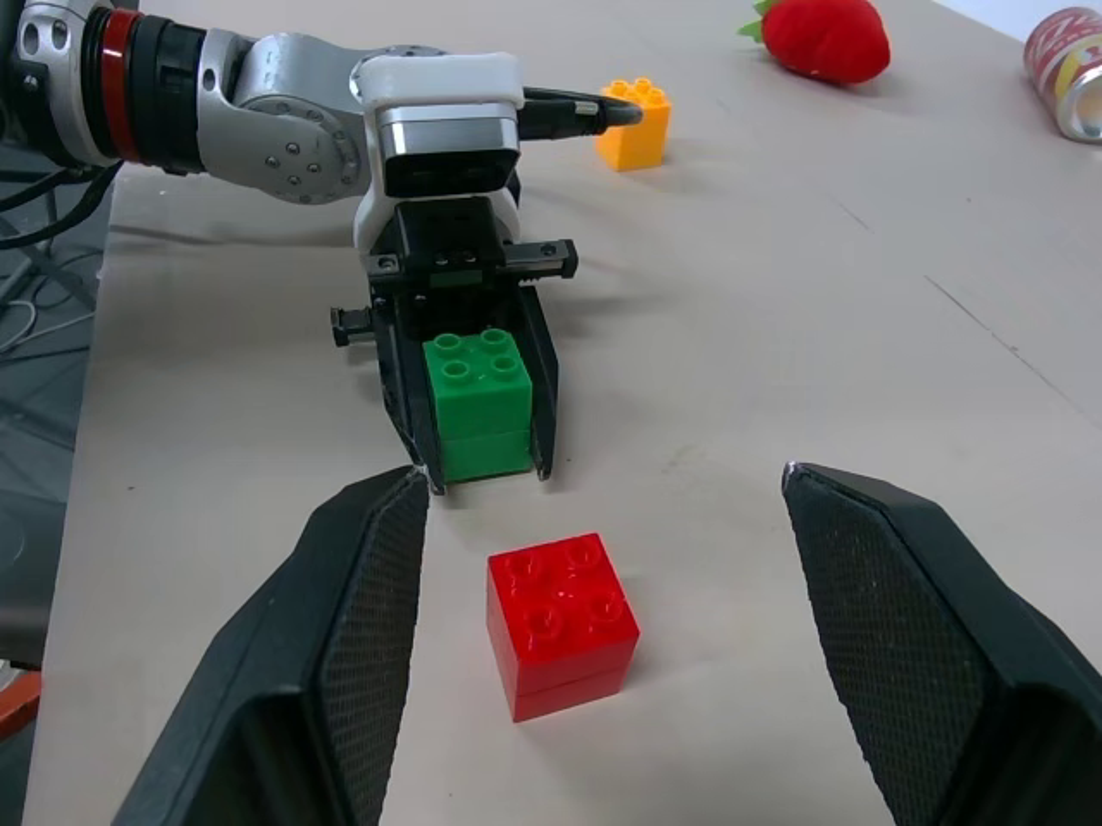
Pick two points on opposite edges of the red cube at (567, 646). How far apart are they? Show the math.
Real size ≈ 4.7 cm
Opposite edges: (540, 544), (583, 703)
Size in the image = √((583 - 540)² + (703 - 544)²) = 165 px
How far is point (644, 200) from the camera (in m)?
0.378
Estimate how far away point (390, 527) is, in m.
0.080
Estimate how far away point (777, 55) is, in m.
0.516
